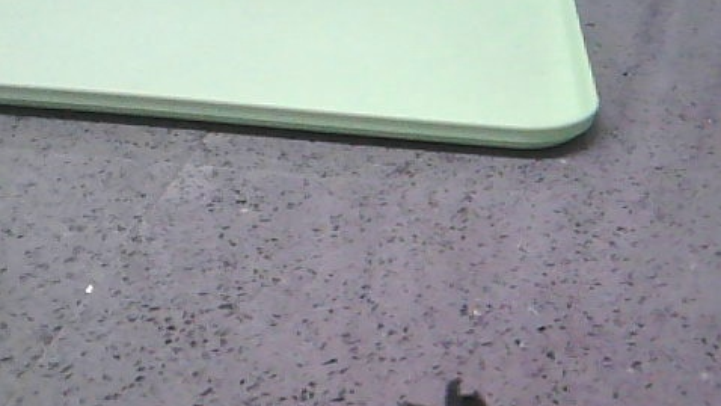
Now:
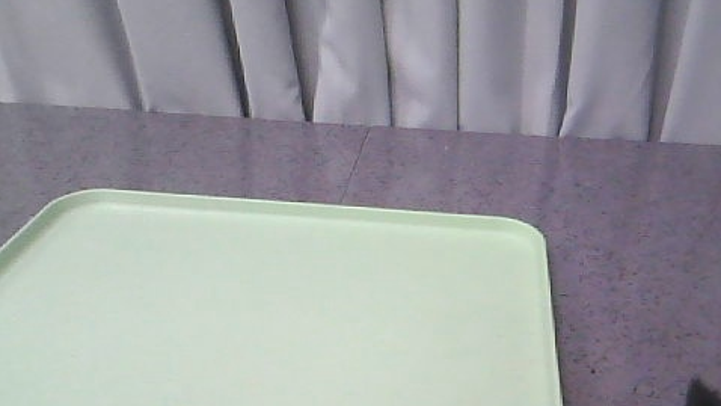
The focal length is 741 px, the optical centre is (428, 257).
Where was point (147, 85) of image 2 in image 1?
out of view
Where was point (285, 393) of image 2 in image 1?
[270, 68]
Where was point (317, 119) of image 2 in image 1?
out of view
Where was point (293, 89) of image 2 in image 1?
out of view
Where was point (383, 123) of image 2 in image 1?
out of view
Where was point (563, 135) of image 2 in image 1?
out of view
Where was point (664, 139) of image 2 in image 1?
out of view
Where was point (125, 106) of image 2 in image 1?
out of view
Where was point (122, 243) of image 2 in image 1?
out of view
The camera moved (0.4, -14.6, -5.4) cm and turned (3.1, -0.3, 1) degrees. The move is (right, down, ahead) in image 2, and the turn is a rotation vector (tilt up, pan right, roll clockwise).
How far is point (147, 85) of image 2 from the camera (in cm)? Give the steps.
Match in image 1: out of view, so can't triangulate
Estimated depth ≈ 76.4 cm
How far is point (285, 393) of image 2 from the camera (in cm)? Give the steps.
Match in image 1: (270, 68)
Lens distortion: small
Without the rotation = (270, 68) rotated by (-3.1, 0.3, -1) degrees = (273, 113)
Disparity in y = 113 − 393 = -280 px
Pixels from centre = 113 − 257 = -144 px
Depth = (focal length × move down − pixels from centre × move ahead) ÷ disparity = (741 × (-14.6) − (-144) × (-5.4)) ÷ (-280) = (-10818.6 − 777.6) ÷ (-280) = -11596.2 ÷ (-280) = 41.4 cm
